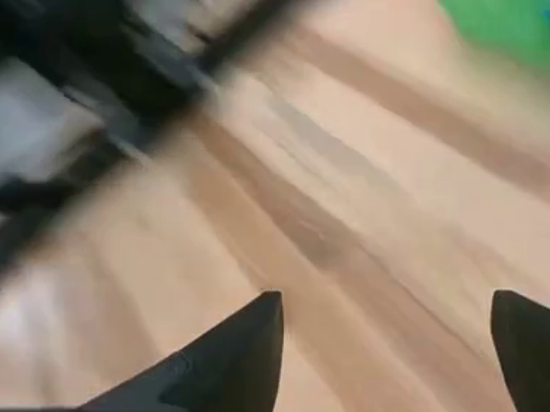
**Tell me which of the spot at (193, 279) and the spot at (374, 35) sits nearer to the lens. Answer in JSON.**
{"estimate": "spot at (193, 279)"}

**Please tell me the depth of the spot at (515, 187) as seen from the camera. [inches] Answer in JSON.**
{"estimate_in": 11.4}

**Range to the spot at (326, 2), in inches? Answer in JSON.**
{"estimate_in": 20.9}

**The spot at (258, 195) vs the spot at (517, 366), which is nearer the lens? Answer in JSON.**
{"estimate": "spot at (517, 366)"}

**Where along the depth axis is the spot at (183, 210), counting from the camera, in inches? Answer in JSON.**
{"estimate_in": 17.7}

